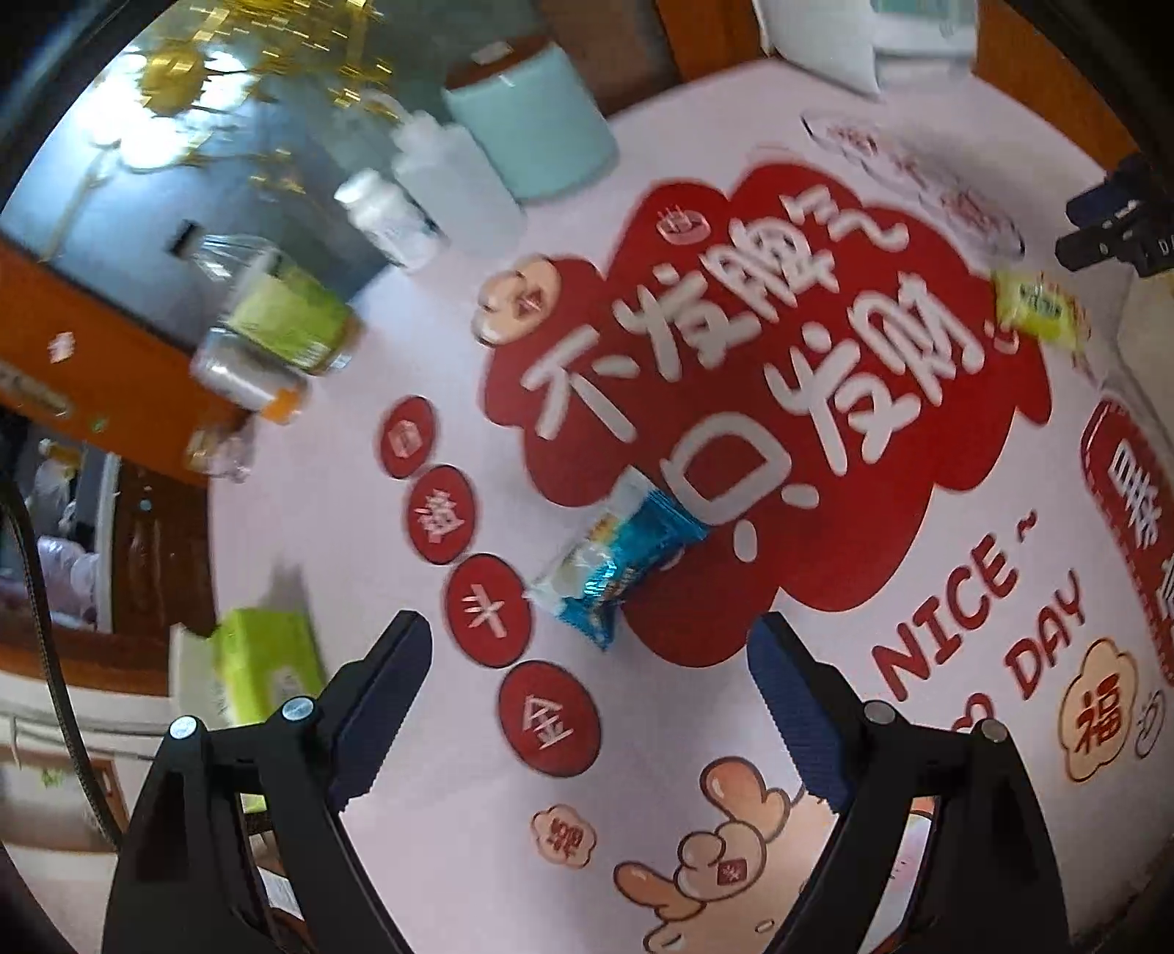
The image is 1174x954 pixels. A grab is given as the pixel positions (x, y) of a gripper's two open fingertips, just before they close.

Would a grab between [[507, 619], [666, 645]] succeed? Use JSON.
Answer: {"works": false, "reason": "slips"}

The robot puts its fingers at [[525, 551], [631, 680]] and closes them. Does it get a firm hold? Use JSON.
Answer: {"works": true}

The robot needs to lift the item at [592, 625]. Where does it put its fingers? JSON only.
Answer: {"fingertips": [[575, 526], [660, 597]]}

